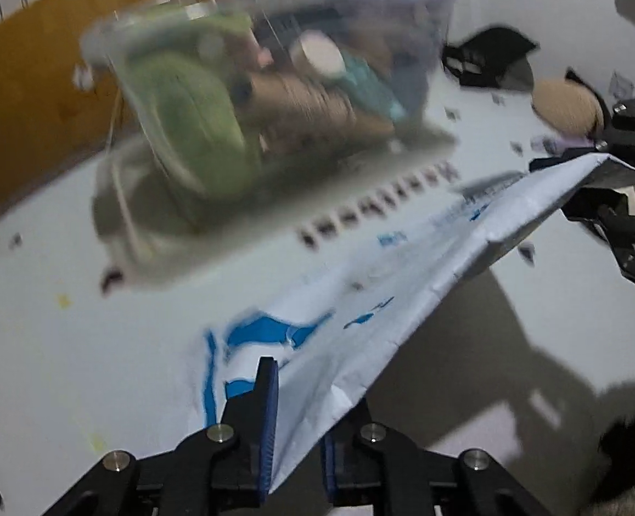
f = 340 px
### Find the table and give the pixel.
(49, 345)

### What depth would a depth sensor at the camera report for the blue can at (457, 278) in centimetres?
I don't see a blue can.

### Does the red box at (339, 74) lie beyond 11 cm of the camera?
I don't see a red box.

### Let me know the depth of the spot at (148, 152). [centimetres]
Roughly 42.4 cm from the viewpoint.

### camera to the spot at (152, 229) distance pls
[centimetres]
It's roughly 32.7 cm from the lens.

